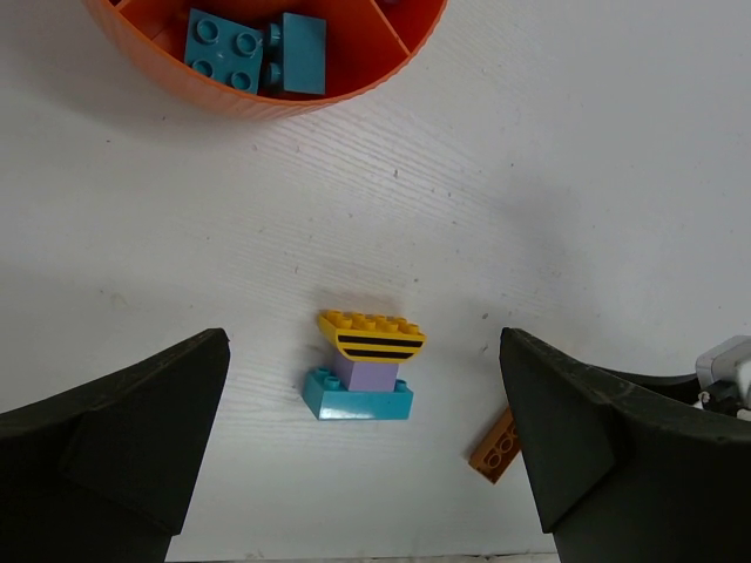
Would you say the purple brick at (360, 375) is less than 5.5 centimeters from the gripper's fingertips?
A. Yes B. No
B
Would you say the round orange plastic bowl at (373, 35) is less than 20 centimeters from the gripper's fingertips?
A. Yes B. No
A
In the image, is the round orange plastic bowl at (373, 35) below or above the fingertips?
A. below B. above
B
